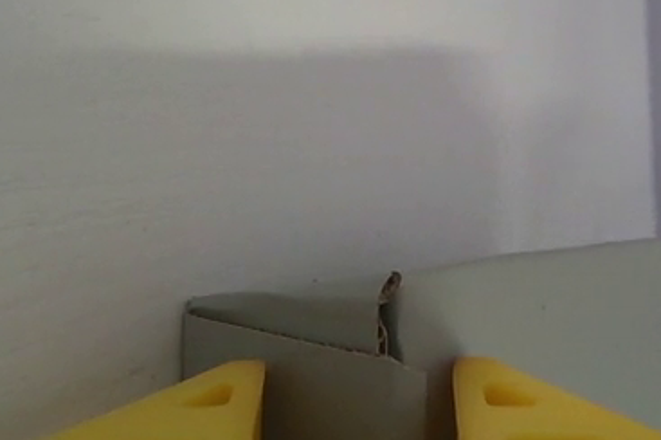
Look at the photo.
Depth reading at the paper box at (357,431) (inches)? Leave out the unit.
3.1

